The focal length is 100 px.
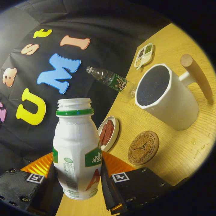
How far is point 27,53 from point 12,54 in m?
0.252

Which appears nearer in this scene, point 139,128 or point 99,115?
point 139,128

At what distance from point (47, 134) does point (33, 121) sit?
0.182 meters

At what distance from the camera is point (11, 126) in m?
0.596

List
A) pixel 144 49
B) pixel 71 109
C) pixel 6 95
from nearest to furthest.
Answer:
1. pixel 71 109
2. pixel 144 49
3. pixel 6 95

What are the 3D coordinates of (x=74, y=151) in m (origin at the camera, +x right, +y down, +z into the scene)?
(-0.028, 0.045, 0.077)

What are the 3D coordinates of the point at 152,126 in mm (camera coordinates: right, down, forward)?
(93, 40, 185)

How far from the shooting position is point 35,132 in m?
0.660

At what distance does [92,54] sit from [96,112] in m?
0.558

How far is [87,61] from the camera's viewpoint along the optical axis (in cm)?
71.4

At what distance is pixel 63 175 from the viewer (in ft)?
0.248

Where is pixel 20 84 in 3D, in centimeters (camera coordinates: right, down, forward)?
(-77.8, -27.6, 61.6)

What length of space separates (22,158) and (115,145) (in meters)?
0.966

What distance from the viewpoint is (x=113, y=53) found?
73.4 cm

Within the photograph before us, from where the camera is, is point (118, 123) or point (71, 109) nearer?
point (71, 109)

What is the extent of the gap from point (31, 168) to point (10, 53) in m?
1.342

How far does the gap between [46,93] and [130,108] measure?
0.673 metres

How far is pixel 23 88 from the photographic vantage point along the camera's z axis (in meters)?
0.627

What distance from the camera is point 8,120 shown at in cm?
59.1

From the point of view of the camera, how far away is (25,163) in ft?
1.721

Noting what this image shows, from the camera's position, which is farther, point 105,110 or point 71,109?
point 105,110

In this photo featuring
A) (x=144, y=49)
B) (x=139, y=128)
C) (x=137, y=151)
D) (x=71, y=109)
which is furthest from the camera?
(x=144, y=49)

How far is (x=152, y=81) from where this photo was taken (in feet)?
0.420
